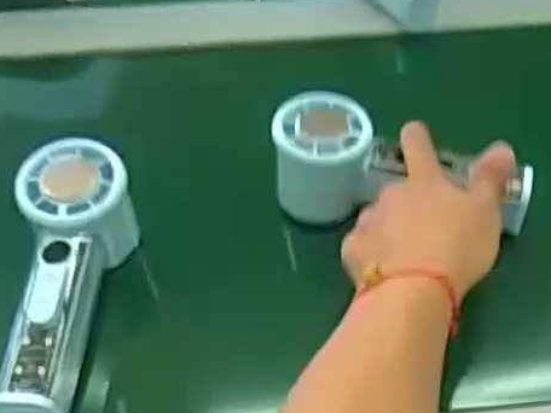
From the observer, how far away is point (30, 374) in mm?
433

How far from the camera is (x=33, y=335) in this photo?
0.44 meters

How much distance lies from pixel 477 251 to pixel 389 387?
130mm

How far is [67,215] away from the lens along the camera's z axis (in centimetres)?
46.6

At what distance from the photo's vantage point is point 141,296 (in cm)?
53.9

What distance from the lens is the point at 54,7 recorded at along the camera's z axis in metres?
0.66

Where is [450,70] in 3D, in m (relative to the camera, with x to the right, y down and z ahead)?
(0.304, -0.237, 1.456)

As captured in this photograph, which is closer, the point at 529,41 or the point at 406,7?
the point at 406,7

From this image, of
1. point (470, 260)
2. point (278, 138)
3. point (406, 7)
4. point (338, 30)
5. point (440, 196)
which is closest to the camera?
point (470, 260)

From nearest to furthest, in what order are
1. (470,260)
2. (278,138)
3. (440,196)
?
(470,260), (440,196), (278,138)

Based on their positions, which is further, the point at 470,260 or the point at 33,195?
the point at 33,195

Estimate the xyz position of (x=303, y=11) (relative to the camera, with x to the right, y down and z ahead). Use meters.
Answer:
(0.022, -0.146, 0.645)

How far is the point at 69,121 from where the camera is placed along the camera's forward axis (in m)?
0.75

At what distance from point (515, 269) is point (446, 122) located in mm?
294

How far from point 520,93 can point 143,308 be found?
1044mm

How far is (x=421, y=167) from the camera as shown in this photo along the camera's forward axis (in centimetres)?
46.7

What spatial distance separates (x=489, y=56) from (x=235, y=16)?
0.88m

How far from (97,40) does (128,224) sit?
0.652ft

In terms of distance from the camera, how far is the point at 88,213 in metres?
0.47

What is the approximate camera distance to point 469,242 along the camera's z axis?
40.9 centimetres

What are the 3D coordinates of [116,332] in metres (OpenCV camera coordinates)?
(-0.095, 0.076, 0.523)

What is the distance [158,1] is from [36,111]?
0.16 meters

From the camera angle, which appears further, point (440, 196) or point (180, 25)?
point (180, 25)
